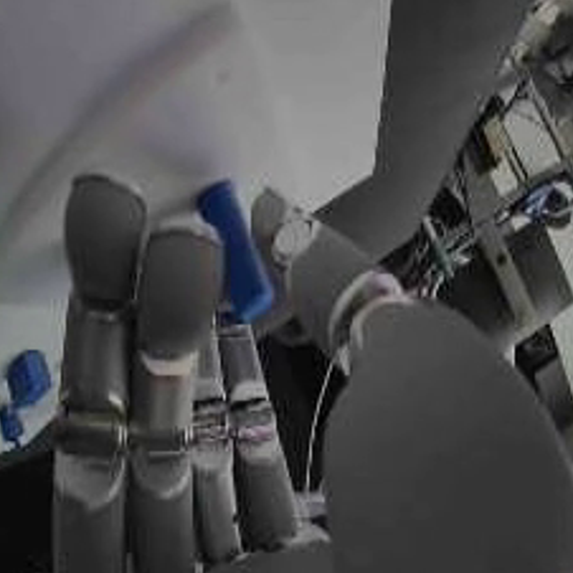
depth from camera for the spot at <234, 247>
125 mm

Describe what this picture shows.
A jointed robot hand reaches over a pale surface with a blue object between its fingers and thumb, while cables and equipment clutter the background.

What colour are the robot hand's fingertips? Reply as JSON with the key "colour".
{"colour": "grey"}

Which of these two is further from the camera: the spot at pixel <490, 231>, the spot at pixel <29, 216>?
The spot at pixel <490, 231>

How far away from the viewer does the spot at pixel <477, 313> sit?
1150 mm

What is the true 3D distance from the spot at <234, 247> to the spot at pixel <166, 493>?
73 mm

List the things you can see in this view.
A robot hand with jointed fingers, an elongated object by its fingertips, a pale surface, a couple of small objects at the left, and cluttered equipment with cables at the right.

